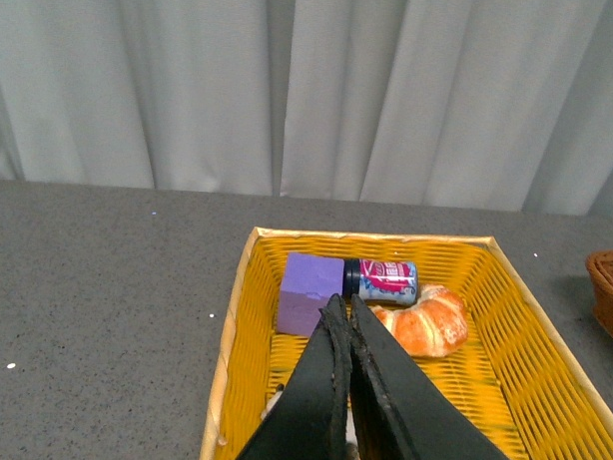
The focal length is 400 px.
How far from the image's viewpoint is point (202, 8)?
0.47 metres

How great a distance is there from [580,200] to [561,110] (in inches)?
6.36

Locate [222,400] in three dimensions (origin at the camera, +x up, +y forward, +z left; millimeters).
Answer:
(-117, 270, 58)

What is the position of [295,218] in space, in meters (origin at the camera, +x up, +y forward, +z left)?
(0.017, 0.576, 0.017)

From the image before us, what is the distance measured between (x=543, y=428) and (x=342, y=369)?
13.23 inches

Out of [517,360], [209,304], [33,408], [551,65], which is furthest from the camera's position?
[551,65]

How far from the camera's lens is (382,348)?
0.08 metres

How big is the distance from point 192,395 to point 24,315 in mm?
206

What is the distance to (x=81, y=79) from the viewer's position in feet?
1.69

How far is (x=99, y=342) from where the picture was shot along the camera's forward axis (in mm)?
382

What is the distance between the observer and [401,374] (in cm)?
7.1

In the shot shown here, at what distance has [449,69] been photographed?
503 mm

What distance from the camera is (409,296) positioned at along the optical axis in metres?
0.41

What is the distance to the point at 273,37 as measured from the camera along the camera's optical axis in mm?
504

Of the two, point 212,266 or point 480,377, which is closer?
point 480,377

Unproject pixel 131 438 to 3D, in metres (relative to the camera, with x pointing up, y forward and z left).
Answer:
(-0.166, 0.311, 0.140)

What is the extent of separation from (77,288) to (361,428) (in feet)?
1.47

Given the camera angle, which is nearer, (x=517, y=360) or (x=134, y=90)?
(x=517, y=360)

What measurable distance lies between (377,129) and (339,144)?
0.187 ft

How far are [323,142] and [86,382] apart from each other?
0.40 m

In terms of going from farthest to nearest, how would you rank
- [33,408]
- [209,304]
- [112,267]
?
[112,267] > [209,304] > [33,408]

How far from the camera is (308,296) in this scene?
1.187 ft

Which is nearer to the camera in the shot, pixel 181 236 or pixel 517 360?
pixel 517 360
